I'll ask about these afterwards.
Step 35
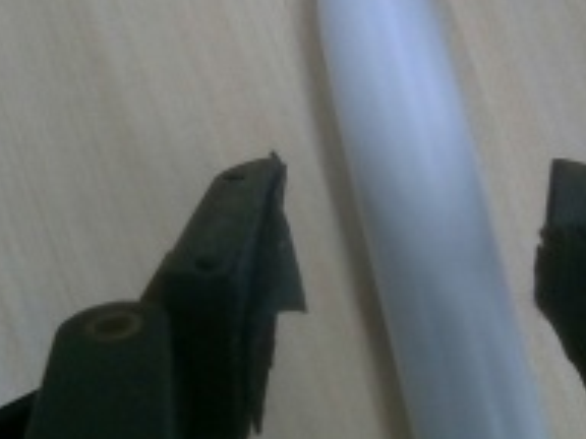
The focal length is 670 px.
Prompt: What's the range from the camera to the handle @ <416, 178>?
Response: 12.2 cm

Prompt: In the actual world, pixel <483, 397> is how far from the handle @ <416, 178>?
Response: 4.2 cm

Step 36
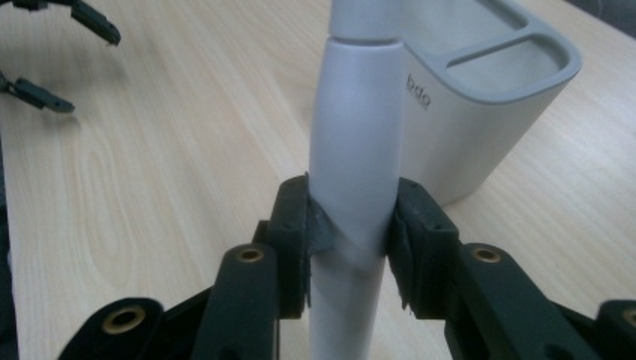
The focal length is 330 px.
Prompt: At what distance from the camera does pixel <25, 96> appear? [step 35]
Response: 14.2 cm

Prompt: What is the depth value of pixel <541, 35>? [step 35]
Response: 14.4 cm

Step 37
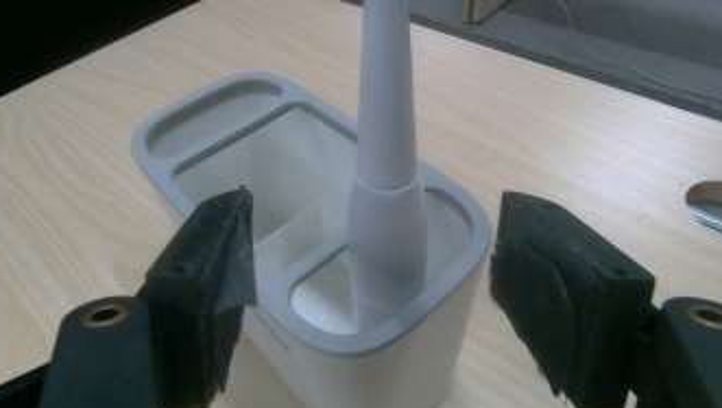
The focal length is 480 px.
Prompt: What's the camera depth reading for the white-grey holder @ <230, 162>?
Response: 20.7 cm

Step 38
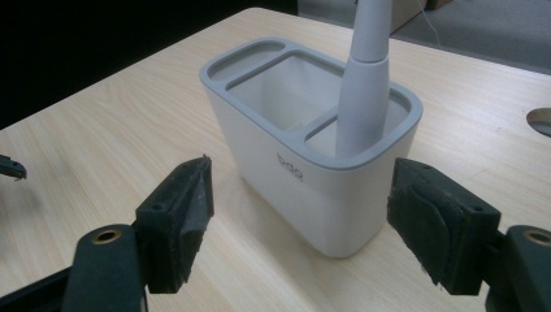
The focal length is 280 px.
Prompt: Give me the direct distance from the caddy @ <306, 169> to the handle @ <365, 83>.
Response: 4.9 cm

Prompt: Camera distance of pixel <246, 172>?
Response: 25.1 cm

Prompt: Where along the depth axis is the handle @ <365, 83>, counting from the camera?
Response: 12.0 cm

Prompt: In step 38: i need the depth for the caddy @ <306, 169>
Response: 14.1 cm

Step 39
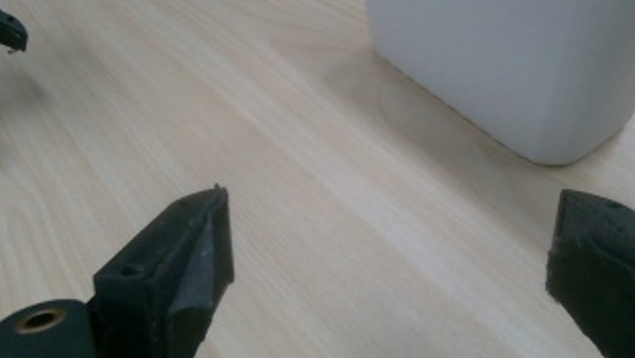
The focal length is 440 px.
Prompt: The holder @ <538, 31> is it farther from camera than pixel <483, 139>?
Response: No

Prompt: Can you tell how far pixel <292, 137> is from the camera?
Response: 23.8 cm

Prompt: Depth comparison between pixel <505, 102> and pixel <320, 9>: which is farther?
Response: Pixel <320, 9>

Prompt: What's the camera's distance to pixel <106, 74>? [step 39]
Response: 30.4 cm

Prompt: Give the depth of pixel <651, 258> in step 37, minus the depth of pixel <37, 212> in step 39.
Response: 3.7 cm

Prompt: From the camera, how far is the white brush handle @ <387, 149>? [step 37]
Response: 11.0 cm

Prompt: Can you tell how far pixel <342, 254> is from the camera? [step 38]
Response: 20.3 cm

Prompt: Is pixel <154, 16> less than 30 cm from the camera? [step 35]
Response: Yes

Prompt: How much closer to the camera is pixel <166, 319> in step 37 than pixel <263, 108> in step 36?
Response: 23.0 cm

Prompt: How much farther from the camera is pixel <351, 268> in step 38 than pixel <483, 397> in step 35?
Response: 8.5 cm

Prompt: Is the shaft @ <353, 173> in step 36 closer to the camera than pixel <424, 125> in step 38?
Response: Yes

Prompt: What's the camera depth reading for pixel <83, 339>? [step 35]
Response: 6.8 cm

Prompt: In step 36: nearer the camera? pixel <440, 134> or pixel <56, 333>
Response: Pixel <440, 134>

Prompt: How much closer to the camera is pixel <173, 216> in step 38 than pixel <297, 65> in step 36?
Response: 26.0 cm

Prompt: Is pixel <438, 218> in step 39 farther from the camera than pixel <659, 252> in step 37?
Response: No

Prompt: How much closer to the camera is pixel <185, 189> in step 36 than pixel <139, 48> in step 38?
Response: 42.4 cm

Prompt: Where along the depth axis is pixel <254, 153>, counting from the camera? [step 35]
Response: 14.4 cm

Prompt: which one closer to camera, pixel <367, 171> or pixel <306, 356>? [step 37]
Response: Pixel <367, 171>

